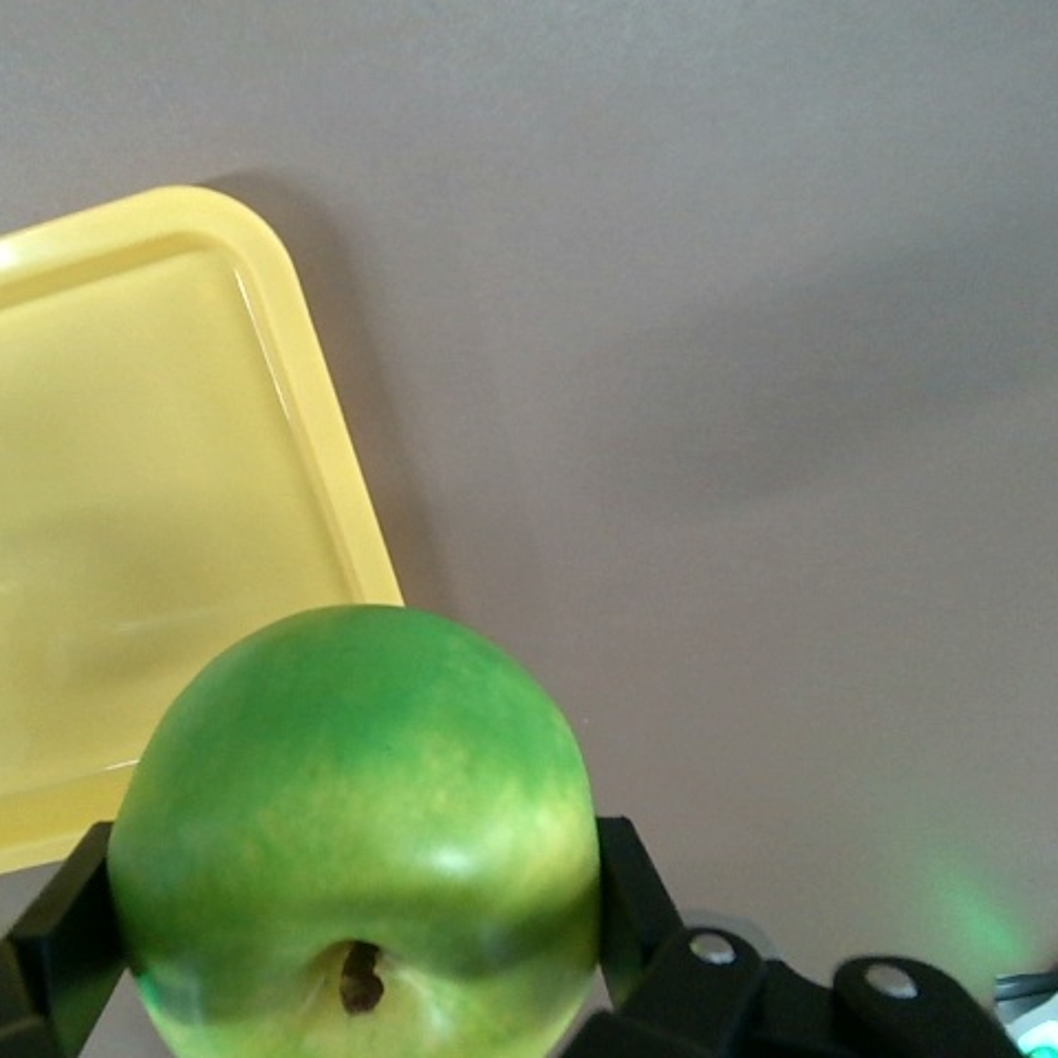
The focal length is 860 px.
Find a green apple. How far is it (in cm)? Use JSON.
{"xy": [355, 843], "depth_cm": 11.6}
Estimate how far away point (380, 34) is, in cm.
28.0
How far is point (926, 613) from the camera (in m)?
0.392
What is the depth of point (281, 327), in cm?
29.2
